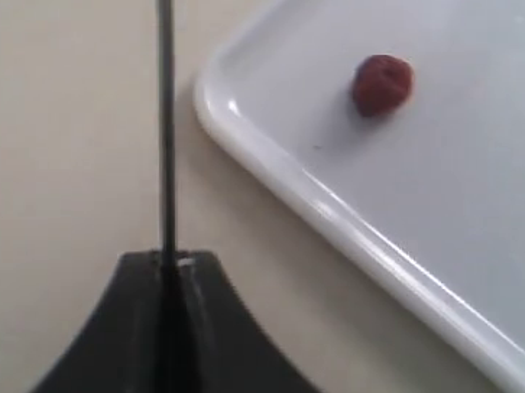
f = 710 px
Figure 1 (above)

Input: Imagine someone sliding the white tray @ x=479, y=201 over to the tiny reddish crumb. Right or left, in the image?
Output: Left
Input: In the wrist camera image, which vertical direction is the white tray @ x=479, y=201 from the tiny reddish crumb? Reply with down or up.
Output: Down
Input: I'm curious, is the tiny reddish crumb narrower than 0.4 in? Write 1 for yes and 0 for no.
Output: 0
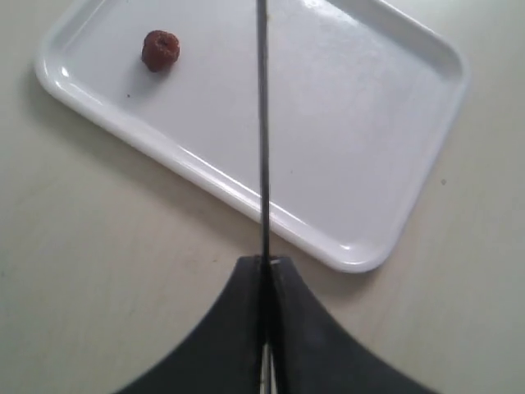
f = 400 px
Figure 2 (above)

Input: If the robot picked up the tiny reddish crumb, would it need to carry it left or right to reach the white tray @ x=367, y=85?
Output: Right
